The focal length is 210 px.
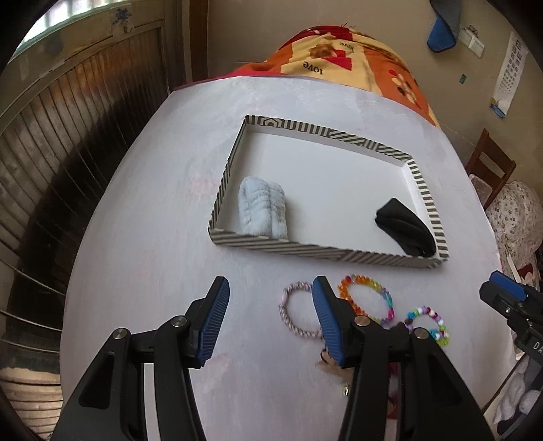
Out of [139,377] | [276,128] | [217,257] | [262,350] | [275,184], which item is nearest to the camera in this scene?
[139,377]

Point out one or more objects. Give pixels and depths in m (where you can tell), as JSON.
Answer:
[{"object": "pink-and-grey braided bracelet", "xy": [296, 309]}, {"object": "striped shallow cardboard tray", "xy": [305, 246], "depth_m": 0.210}]

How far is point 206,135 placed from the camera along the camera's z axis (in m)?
0.328

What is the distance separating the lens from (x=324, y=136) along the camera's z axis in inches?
13.34

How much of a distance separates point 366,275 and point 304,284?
8.3 cm

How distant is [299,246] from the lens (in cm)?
21.2

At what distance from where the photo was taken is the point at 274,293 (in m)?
0.214

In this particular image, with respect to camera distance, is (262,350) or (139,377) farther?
(262,350)

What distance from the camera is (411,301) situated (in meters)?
0.223

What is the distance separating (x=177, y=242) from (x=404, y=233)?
29.7 cm

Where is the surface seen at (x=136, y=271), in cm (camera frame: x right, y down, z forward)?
(-15.7, 5.1, 20.3)

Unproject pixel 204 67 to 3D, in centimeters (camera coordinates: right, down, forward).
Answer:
(-25.5, -61.1, 59.3)

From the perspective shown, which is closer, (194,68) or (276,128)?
(276,128)

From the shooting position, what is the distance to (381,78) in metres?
0.426

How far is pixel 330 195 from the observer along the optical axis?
0.291m

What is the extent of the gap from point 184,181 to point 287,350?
25.2cm

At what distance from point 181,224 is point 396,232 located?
28.9cm

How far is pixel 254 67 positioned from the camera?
378 mm
